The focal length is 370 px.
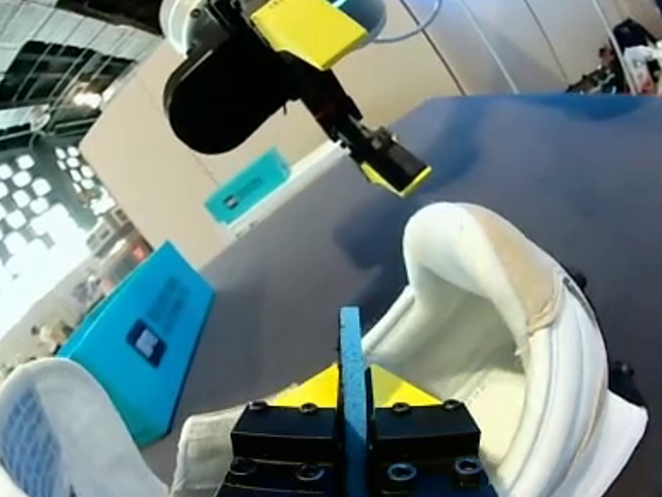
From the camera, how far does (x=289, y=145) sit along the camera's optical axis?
6.902ft

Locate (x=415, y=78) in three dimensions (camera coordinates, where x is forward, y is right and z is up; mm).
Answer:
(1860, 468, 962)

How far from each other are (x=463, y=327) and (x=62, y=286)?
7.407 meters

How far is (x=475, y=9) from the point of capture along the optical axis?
5.654 feet

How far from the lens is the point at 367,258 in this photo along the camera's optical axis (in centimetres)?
39.3

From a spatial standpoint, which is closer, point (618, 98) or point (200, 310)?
point (618, 98)

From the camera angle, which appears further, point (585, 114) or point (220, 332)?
point (220, 332)

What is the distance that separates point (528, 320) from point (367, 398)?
0.049 metres

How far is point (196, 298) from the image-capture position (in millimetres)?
609

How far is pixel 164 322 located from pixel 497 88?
7.088 feet

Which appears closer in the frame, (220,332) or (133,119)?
(220,332)

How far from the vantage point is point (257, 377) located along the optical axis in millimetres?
341

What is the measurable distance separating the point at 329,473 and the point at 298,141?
7.034ft

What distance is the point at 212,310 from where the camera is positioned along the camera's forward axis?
60.7 cm

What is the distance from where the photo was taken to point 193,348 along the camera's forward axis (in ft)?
1.654

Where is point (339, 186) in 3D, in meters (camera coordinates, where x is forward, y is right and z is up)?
(0.710, 0.016, 0.122)

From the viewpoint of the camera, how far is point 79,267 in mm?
5560

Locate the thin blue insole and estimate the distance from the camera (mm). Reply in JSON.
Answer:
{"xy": [355, 377], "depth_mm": 105}
